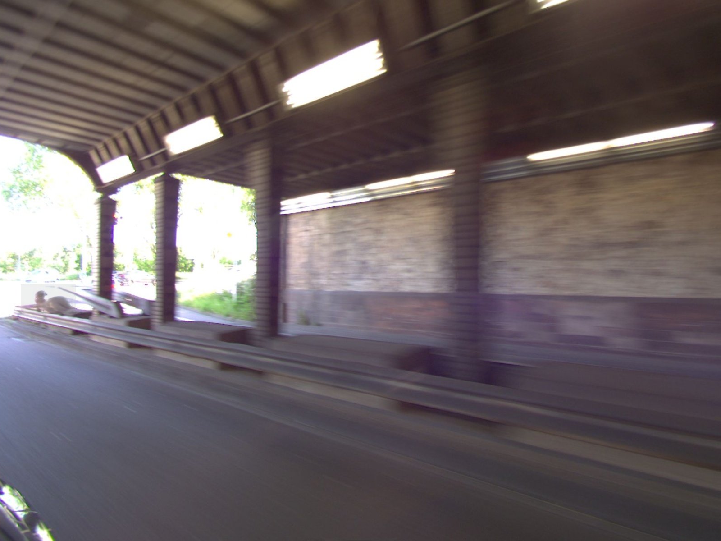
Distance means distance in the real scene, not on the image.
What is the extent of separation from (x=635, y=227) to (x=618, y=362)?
2.64 meters

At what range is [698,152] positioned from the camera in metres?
8.17

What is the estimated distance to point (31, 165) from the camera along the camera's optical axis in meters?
63.1

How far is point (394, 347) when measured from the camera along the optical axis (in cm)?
1205

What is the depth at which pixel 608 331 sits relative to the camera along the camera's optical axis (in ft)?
30.0

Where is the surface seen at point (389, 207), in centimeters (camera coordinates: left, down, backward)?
(-86, -180, -1314)

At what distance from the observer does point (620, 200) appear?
9.18 m

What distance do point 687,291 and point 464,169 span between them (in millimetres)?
6524

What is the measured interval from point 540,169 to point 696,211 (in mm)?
3007

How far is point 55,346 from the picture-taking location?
10747mm

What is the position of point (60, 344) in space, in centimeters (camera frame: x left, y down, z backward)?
(729, 174, -1096)

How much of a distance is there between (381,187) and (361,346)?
14.2ft

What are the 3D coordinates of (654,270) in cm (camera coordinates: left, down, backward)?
(-574, 0, -874)

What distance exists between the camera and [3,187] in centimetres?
6318

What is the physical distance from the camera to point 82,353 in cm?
963

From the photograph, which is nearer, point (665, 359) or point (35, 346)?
point (665, 359)

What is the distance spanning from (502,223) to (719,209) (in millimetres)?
4107

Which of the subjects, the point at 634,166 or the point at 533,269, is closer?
the point at 634,166

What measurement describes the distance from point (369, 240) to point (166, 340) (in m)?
7.09

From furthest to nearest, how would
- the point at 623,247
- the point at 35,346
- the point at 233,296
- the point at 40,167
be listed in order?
the point at 40,167, the point at 233,296, the point at 35,346, the point at 623,247

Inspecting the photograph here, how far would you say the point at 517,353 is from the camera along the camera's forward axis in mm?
10220

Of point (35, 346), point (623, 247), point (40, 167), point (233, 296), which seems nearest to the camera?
point (623, 247)
